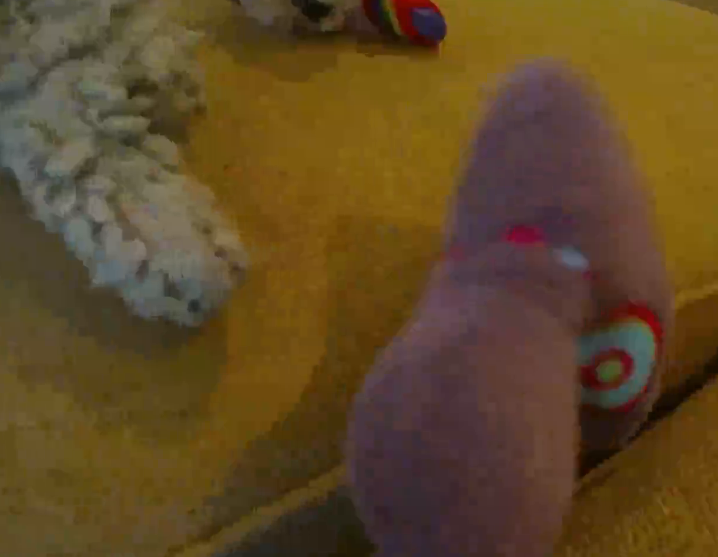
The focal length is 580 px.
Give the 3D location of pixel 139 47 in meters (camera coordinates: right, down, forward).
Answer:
(-0.045, -0.047, 0.124)

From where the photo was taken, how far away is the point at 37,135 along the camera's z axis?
111 mm

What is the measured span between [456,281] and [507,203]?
0.66 inches

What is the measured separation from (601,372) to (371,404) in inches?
1.93

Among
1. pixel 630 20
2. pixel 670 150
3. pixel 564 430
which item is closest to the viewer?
pixel 564 430

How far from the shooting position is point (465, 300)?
0.09 metres

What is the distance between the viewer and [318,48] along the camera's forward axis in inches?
9.02

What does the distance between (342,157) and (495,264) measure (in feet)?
0.27

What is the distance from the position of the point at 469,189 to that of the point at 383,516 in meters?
0.06

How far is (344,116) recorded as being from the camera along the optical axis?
186 mm

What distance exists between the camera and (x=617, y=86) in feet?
0.80

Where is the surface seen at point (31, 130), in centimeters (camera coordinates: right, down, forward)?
(-6.1, -2.8, 11.1)

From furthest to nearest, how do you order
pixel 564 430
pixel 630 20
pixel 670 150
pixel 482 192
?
pixel 630 20, pixel 670 150, pixel 482 192, pixel 564 430

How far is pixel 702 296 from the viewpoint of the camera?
0.18 meters

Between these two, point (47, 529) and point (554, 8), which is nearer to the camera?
point (47, 529)

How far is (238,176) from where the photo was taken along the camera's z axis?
15.5cm

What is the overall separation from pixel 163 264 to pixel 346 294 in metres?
0.04

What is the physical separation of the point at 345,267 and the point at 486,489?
77 millimetres

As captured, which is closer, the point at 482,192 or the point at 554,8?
the point at 482,192

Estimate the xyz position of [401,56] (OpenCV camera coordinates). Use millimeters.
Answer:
(15, -87, 234)

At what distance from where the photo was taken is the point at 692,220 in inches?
7.54

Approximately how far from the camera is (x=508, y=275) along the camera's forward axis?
9.5cm
